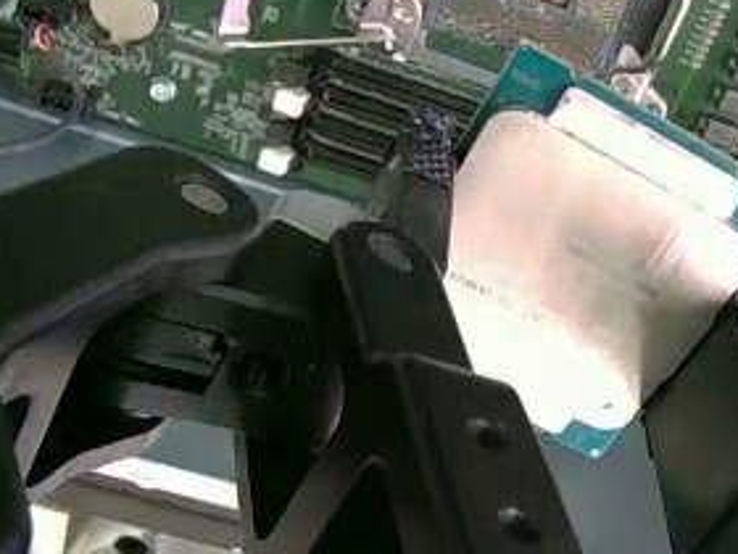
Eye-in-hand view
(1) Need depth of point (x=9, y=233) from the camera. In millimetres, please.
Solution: 90 millimetres
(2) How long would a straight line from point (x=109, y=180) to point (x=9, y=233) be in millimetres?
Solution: 15 millimetres
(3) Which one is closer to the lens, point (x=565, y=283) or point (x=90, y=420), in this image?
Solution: Point (x=90, y=420)
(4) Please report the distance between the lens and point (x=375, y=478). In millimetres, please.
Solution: 88 millimetres
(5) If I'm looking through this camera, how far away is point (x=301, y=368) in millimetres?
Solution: 108 millimetres
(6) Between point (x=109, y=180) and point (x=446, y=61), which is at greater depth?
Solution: Point (x=446, y=61)
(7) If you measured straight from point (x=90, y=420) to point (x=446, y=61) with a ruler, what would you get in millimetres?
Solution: 238 millimetres
